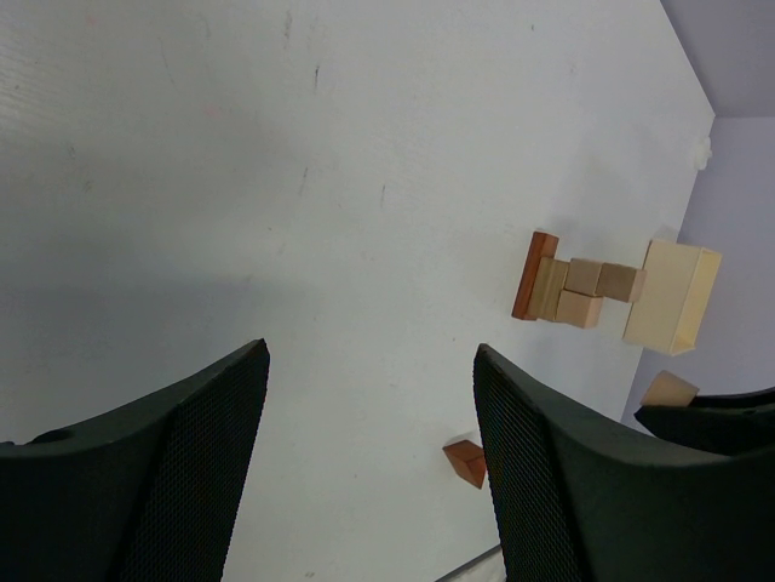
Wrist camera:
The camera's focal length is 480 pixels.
**Question:** As the wrist camera sees it, which direction, right or left, takes the gripper away from contact with the tan cube at (577, 309)?
**Answer:** Left

**Question:** To centre the tan cube at (577, 309), which direction would be counterproductive to pan, right or left?
**Answer:** Left

